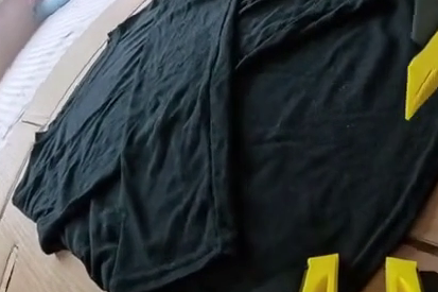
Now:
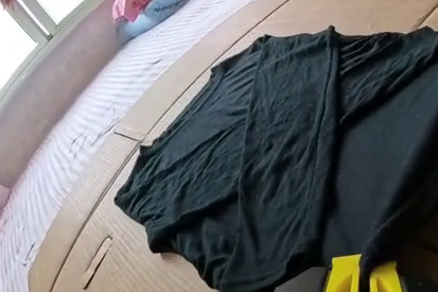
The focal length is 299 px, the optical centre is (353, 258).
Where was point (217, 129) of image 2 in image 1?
[107, 96]
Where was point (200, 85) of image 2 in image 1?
[99, 52]
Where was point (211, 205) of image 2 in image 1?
[96, 186]
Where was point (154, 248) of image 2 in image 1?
[46, 249]
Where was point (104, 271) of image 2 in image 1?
[14, 286]
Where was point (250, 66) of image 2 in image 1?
[148, 23]
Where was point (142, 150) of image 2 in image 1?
[37, 136]
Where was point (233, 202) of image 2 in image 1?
[117, 178]
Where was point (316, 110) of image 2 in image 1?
[208, 56]
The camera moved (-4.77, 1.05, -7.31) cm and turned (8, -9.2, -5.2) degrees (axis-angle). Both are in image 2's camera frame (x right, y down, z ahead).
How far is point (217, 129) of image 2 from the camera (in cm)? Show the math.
In image 1: (107, 96)
Lens distortion: too large to triangulate
Depth ≈ 48.8 cm
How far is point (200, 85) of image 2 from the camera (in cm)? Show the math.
In image 1: (99, 52)
Lens distortion: too large to triangulate
Depth ≈ 62.1 cm
